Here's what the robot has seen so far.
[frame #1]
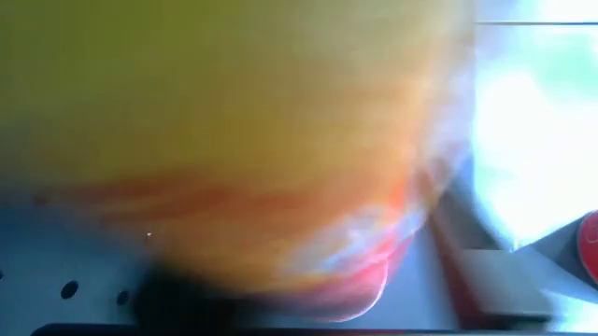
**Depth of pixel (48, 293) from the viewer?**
0.099 m

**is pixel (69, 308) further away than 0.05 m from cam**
Yes

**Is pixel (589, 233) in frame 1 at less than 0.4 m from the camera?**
Yes

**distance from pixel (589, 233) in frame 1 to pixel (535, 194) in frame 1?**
0.034 m

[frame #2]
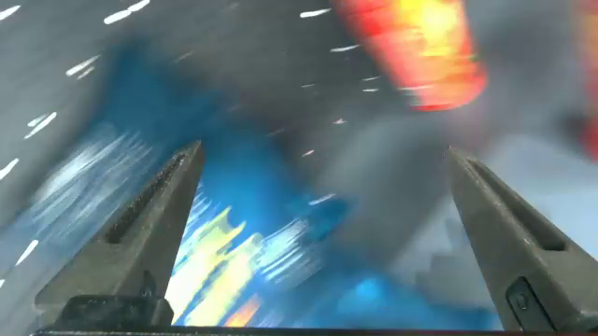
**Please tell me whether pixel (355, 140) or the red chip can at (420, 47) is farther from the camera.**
Pixel (355, 140)

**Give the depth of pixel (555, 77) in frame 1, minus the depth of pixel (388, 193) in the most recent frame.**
-0.081 m

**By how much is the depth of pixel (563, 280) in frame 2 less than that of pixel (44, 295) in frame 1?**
0.029 m

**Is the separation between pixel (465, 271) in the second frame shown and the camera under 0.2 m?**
No

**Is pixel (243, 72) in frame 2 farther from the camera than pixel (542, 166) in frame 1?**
Yes

